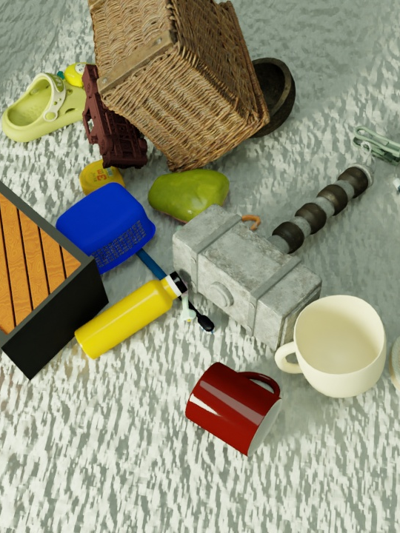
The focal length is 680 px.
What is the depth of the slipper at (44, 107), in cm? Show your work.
Edges: (1, 126), (84, 90)
Real size parallel to the image plane ≈ 13.6 cm
Size in pixels = √((84 - 1)² + (126 - 90)²) = 90 px
Depth = focal length · real size / size in pixels = 680 · 13.6 / 90 = 102.8 cm
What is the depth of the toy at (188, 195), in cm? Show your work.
Edges: (148, 201), (229, 188)
Real size parallel to the image plane ≈ 11.1 cm
Size in pixels = √((229 - 148)² + (201 - 188)²) = 82 px
Depth = focal length · real size / size in pixels = 680 · 11.1 / 82 = 92.0 cm
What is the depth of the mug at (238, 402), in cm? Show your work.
Edges: (199, 378), (271, 425)
Real size parallel to the image plane ≈ 9.7 cm
Size in pixels = √((271 - 199)² + (425 - 378)²) = 86 px
Depth = focal length · real size / size in pixels = 680 · 9.7 / 86 = 76.7 cm
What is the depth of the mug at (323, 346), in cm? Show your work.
Edges: (274, 354), (386, 354)
Real size parallel to the image plane ≈ 12.4 cm
Size in pixels = 386 - 274 = 112 px
Depth = focal length · real size / size in pixels = 680 · 12.4 / 112 = 75.3 cm
